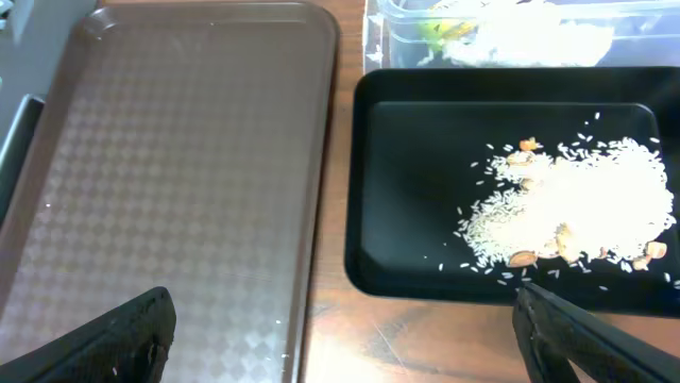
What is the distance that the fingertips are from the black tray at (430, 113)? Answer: 10 in
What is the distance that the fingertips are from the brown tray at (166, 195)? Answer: 11 in
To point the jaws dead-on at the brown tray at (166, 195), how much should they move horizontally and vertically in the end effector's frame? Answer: left: 6 in, then down: 3 in
